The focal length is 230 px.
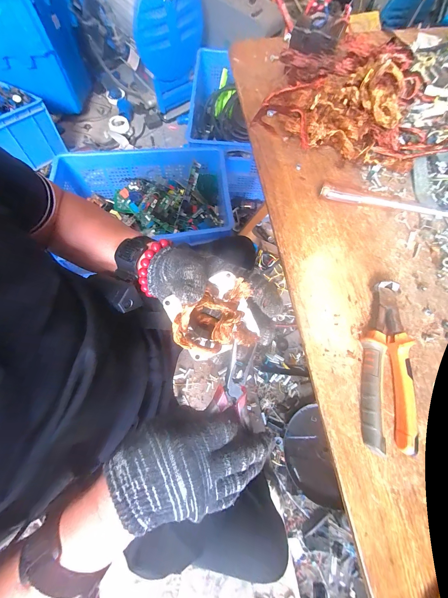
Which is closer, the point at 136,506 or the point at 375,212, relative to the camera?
the point at 136,506

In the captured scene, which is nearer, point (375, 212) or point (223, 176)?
point (375, 212)

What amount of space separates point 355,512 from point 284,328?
0.826 meters

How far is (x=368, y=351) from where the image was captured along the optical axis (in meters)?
0.285

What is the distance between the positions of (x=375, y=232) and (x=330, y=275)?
10.5 centimetres

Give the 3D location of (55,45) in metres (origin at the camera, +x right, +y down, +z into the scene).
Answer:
(-0.802, -1.210, 1.114)

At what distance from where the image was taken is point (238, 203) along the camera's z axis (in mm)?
1182

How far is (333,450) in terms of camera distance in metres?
0.262

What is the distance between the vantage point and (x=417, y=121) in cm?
41.2

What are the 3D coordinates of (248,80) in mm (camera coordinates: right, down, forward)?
(49, -432, 462)

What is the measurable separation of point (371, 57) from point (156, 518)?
0.638 metres

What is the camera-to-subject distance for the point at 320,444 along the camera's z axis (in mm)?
879

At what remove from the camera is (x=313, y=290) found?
328mm

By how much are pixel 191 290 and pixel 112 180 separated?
93.9 cm

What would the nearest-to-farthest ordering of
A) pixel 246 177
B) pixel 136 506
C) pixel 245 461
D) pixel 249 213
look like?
pixel 136 506, pixel 245 461, pixel 246 177, pixel 249 213

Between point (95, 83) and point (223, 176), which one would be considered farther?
point (95, 83)

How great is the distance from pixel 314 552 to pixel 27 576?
997 millimetres

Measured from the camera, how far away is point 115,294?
0.287 meters

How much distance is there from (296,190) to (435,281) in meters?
0.242

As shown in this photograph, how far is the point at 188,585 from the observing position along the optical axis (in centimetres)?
73.5

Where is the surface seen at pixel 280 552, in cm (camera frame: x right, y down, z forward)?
(9.4, 42.0, 38.7)

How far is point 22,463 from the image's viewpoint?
0.203 metres

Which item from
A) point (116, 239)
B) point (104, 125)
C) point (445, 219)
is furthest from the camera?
point (104, 125)
